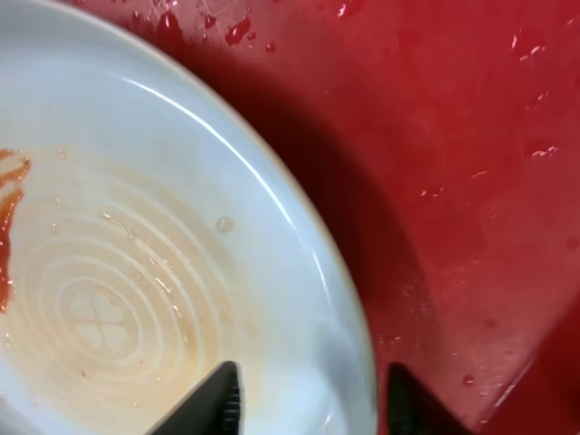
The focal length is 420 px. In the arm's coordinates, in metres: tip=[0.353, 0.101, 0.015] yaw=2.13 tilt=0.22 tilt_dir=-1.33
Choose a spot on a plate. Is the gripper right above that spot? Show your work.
Plate: at (147, 266)
Going straight down, the gripper lands at: (319, 359)
Offset right in the image ≈ -0.046 m
Offset up in the image ≈ 0.018 m
Image right, in the arm's axes = (cos(yaw), sin(yaw)) = (cos(2.13), sin(2.13)) = (-0.531, 0.848)
Image up, in the arm's axes = (-sin(yaw), cos(yaw)) = (-0.848, -0.531)
Move = offset right * image right + offset up * image up = -0.046 * (-0.531, 0.848) + 0.018 * (-0.848, -0.531) = (0.009, -0.049) m
Goal = tip + move = (0.353, 0.101) + (0.009, -0.049) = (0.362, 0.052) m
Length of the move = sqrt(0.009^2 + (-0.049)^2) = 0.050 m
Lined up (within 0.02 m)? 0.050 >= 0.02, so no
